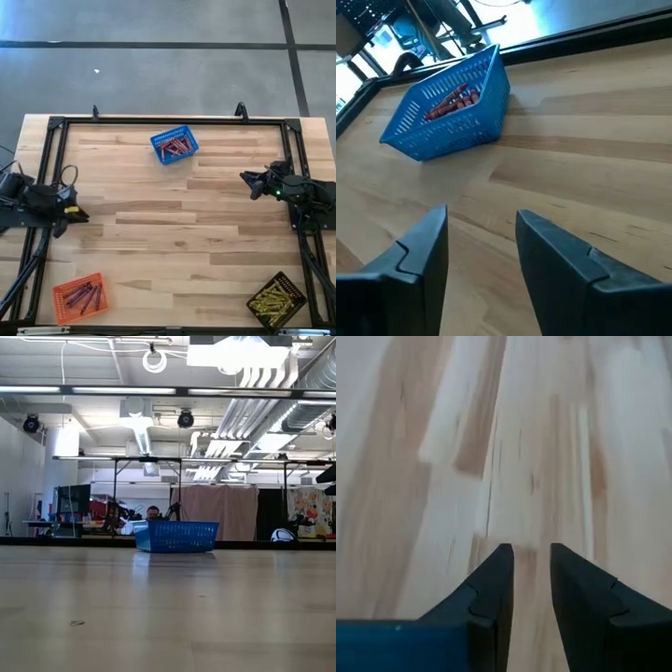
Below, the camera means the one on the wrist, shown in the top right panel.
tool tip to the blue basket at [438, 140], distance please
Round it. Use a full sentence. Answer: Distance from the claw tips to the blue basket at [438, 140] is estimated at 25 cm.
